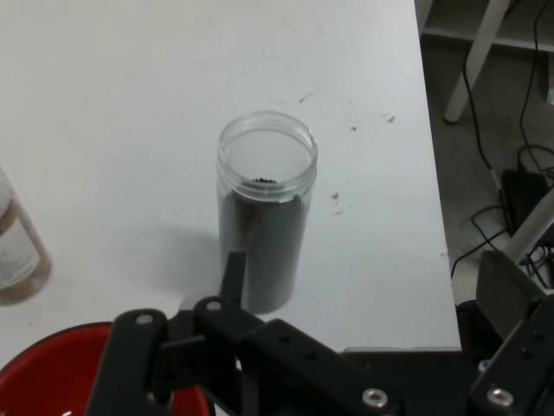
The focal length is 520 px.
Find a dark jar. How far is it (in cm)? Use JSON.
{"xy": [264, 213], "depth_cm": 32.7}
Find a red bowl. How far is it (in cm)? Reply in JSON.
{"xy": [43, 378], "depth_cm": 36.0}
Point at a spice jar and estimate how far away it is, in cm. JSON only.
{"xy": [13, 254], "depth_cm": 39.3}
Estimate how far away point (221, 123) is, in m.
0.57
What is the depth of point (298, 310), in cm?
44.9
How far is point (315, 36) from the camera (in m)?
0.67
